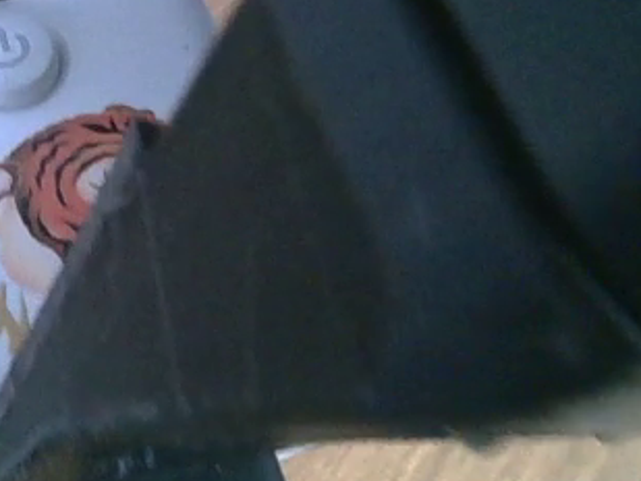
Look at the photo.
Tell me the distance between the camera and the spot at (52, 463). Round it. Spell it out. Seven centimetres
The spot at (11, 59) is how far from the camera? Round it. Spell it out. Nine centimetres
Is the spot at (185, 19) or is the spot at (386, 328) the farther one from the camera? The spot at (185, 19)
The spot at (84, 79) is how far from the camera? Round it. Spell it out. Ten centimetres
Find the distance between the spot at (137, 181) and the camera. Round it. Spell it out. Four centimetres
